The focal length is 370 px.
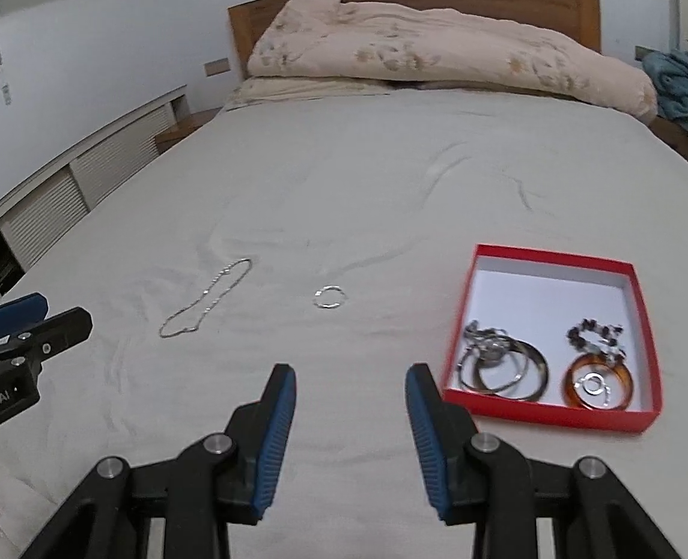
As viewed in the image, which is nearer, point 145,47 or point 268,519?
point 268,519

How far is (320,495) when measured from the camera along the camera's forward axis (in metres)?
0.262

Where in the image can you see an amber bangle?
(600, 383)

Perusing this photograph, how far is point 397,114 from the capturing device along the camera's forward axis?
3.265ft

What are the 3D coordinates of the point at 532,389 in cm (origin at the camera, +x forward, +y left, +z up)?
(29.6, -17.2, -10.2)

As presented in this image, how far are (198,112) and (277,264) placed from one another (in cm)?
196.1

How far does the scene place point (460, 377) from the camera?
12.73 inches

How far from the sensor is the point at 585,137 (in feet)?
2.450

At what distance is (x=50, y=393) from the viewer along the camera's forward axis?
0.374m

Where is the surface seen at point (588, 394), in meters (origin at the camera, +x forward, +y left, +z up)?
(0.276, -0.227, -0.108)

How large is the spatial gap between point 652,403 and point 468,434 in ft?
0.947

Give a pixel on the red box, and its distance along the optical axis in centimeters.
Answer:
(651, 416), 21.1 centimeters

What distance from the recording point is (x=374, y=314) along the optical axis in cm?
41.0

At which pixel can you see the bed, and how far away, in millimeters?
(357, 161), 749 millimeters

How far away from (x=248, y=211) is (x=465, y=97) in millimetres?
879

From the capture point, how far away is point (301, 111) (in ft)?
3.869

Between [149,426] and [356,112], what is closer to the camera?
[149,426]

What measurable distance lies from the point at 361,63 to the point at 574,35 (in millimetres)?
1030

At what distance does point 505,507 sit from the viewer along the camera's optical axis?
0.188 feet

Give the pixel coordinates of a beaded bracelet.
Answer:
(597,337)

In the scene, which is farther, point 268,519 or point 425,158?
point 425,158
